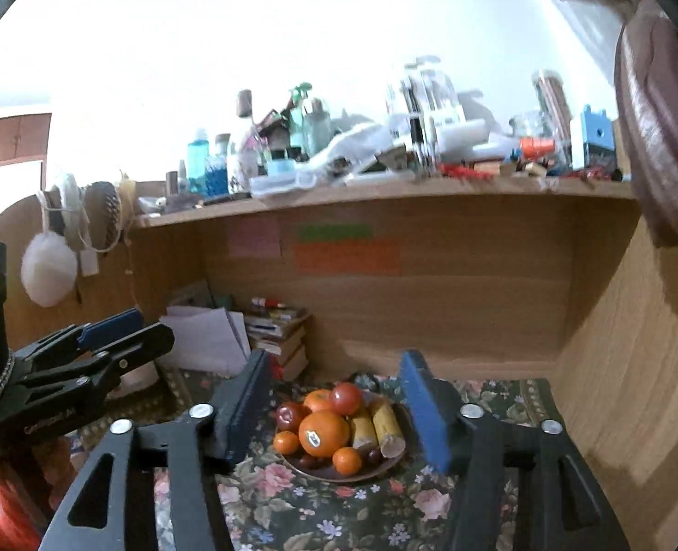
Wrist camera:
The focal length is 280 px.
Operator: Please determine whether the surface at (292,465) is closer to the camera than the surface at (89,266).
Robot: yes
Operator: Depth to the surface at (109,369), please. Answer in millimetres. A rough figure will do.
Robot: 102
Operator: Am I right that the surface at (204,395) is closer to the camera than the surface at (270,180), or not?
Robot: no
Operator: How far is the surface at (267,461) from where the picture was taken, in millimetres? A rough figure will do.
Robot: 319
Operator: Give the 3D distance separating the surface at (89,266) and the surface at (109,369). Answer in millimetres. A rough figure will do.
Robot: 396
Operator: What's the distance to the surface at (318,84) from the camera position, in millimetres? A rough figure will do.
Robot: 467
